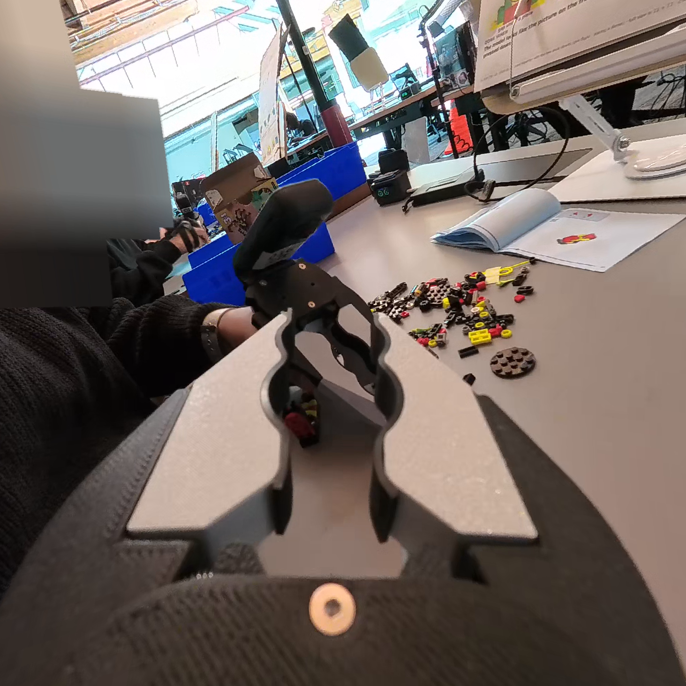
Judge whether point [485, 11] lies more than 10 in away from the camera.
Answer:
yes
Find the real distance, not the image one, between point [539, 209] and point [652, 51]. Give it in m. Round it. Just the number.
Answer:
0.16
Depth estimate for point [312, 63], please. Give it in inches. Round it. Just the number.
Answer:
65
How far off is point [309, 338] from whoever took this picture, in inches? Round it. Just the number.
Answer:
11
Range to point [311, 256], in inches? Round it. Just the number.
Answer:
28
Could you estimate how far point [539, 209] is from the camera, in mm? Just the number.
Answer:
462
